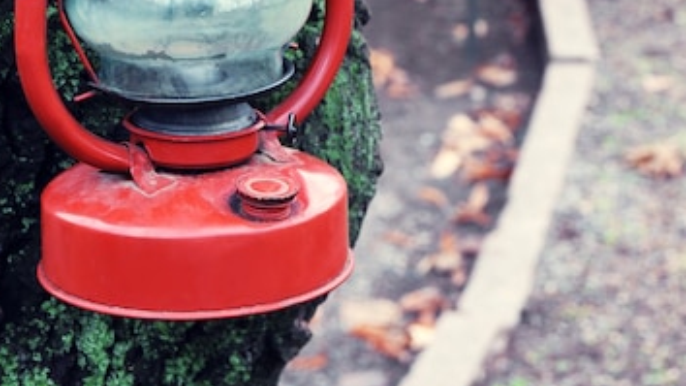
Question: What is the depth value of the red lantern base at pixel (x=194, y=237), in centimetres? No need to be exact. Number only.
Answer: 80

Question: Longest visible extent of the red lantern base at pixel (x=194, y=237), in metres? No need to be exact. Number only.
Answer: 0.11

